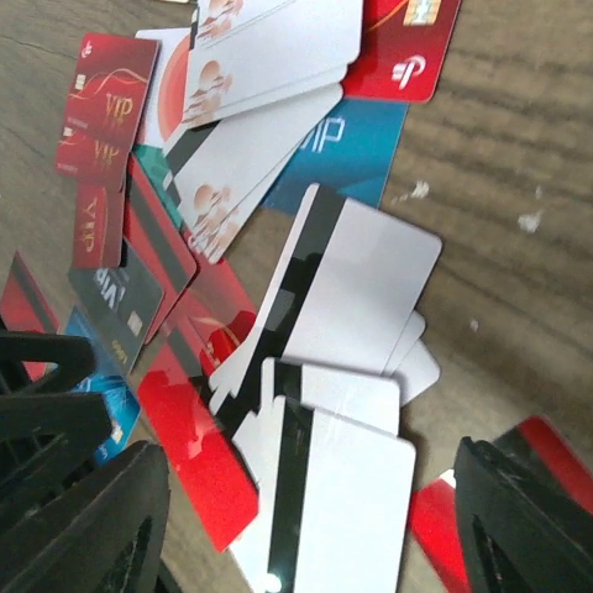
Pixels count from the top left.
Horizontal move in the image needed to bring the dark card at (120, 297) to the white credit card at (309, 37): right.
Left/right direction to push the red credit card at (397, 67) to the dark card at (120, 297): left.
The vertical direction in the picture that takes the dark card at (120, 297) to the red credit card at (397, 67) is up.
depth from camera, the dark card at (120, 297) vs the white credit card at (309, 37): farther
